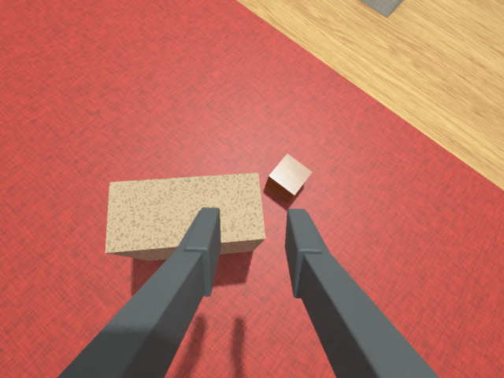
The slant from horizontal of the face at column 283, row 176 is 0°.
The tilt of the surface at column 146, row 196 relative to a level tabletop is 0°.
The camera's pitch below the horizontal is 72°.
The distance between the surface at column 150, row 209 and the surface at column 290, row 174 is 6 inches.
